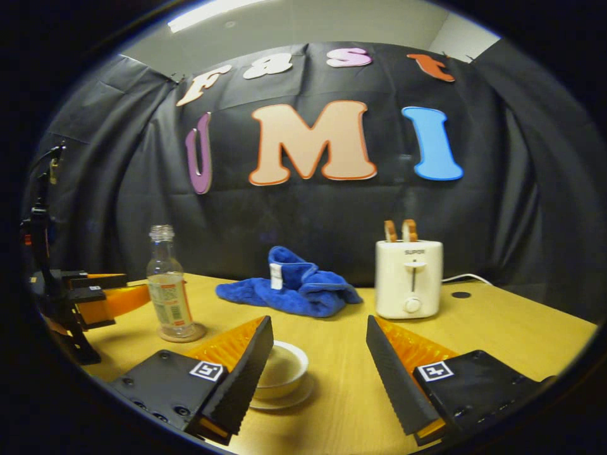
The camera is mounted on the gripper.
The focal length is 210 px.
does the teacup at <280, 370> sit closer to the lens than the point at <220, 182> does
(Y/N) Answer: Y
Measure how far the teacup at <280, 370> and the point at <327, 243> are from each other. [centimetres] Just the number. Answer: 49.4
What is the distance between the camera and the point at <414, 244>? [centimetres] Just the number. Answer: 32.6
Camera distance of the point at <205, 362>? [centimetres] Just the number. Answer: 7.0
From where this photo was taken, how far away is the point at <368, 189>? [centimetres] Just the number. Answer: 56.9
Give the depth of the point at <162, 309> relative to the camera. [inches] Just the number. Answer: 9.3
